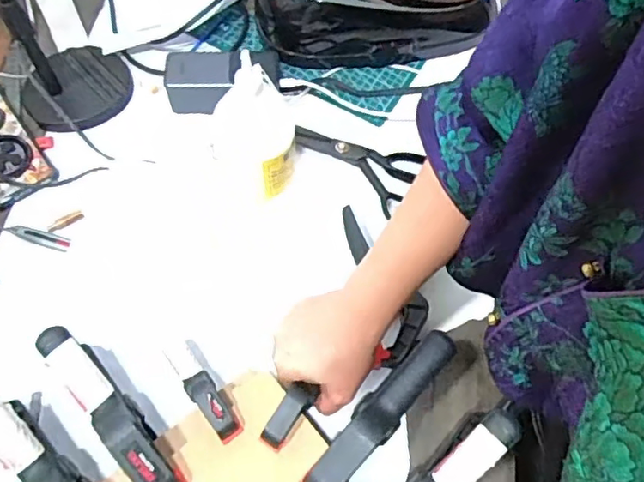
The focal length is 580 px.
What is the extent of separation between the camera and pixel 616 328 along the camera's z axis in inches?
9.75

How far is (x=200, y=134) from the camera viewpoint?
2.339ft

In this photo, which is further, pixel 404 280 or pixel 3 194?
pixel 3 194

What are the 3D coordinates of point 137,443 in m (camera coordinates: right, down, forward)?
(-0.144, 0.158, 0.453)

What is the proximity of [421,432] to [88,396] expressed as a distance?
0.300 meters

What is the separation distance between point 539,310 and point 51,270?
0.492 metres

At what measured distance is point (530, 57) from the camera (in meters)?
0.330

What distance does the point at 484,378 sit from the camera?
563 mm

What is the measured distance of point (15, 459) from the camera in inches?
17.71

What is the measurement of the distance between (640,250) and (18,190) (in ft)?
2.014

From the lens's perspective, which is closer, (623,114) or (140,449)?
(623,114)

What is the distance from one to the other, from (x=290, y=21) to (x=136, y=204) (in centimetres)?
31.1

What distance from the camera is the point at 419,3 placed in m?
0.720

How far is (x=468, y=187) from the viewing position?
0.397 m

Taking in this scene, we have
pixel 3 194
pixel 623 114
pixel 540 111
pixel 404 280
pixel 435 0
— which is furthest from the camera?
pixel 435 0

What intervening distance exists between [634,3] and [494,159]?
0.148m

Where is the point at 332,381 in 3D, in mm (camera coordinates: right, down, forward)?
(9, 115, 474)

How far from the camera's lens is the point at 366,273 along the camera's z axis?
458 mm

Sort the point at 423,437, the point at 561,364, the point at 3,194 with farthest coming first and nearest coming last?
the point at 3,194, the point at 423,437, the point at 561,364

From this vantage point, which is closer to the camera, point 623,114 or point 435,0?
point 623,114

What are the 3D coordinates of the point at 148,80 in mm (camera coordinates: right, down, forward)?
(-222, -206, 744)

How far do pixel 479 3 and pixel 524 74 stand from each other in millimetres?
472

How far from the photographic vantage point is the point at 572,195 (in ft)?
0.933
